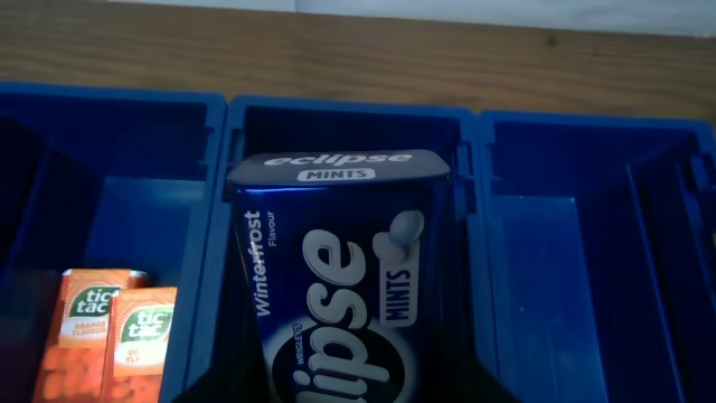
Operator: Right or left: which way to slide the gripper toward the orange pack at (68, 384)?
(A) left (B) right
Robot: A
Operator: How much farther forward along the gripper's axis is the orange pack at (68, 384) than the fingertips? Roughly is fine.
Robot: 29 mm.
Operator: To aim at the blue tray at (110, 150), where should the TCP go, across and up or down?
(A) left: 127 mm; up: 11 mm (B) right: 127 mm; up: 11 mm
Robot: A
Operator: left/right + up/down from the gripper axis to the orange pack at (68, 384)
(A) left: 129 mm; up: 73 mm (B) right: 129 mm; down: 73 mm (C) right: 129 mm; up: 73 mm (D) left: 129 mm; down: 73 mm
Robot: D
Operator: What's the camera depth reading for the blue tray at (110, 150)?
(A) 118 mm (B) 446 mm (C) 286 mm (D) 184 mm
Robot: D
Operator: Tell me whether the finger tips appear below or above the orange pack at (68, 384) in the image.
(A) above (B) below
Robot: A
